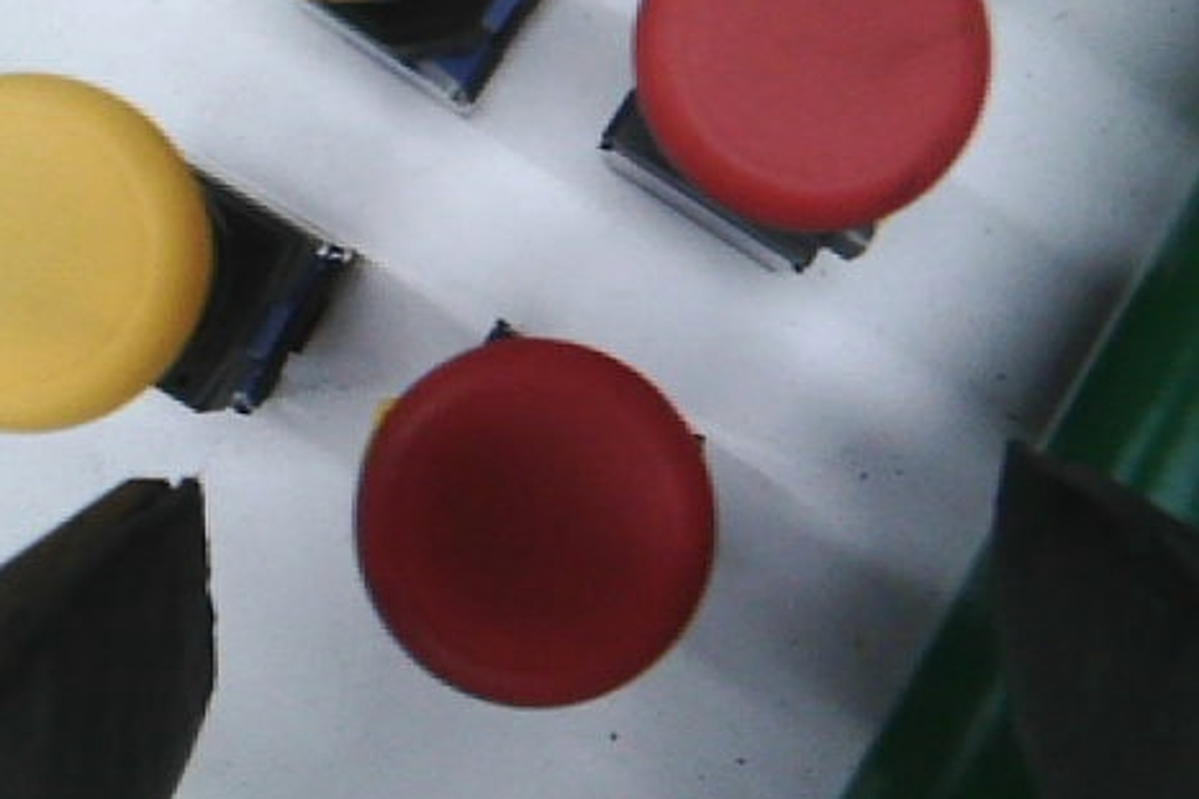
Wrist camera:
Width of the red button at (535, 507) please. I need it in millimeters. Approximately 37 mm.
